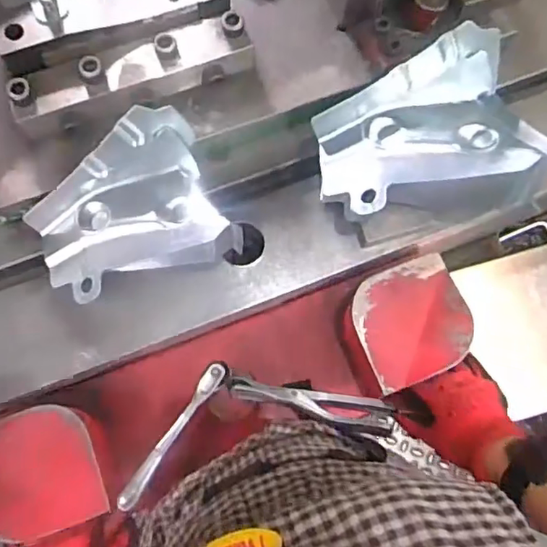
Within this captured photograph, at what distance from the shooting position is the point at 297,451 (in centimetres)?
49.1

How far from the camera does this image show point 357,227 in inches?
24.48

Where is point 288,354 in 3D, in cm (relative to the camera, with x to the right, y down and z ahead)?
(1.8, 9.7, 68.1)

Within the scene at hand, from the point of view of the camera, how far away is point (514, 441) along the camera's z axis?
0.503 metres

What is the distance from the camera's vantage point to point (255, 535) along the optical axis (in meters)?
0.295

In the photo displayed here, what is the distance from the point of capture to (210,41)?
1.918 feet

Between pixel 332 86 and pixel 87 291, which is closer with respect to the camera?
pixel 87 291

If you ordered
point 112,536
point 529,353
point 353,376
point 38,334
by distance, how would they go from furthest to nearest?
point 529,353 > point 353,376 > point 38,334 > point 112,536

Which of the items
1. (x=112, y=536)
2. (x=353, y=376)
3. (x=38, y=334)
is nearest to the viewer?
(x=112, y=536)

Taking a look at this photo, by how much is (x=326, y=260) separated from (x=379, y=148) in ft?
0.444

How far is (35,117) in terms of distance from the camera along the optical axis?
561 mm

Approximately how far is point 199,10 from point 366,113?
209mm

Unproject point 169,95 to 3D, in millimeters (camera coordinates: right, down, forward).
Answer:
(-110, -188, 590)

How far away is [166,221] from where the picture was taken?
55.9 centimetres

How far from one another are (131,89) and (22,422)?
348 mm

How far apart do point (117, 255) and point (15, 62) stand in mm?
224

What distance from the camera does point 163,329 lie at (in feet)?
2.033

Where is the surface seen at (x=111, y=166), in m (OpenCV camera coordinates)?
(-0.165, -0.109, 0.568)

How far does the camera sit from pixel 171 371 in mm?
642

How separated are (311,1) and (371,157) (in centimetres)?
22.2

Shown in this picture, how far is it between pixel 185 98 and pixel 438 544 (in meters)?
0.484

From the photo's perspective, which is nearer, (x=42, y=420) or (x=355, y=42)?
(x=42, y=420)
